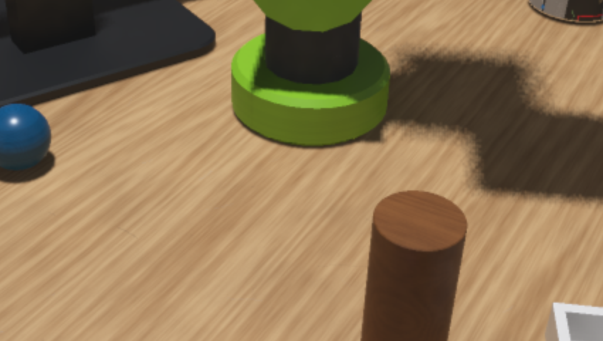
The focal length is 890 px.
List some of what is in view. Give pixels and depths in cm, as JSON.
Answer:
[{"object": "ball", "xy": [16, 137], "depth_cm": 51.6}, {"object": "cylinder", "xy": [410, 289], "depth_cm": 37.7}]

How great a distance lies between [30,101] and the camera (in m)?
0.595

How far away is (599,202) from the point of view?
535mm

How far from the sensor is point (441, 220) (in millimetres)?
379

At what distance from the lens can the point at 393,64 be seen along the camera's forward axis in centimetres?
66.3

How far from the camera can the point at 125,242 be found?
0.493m
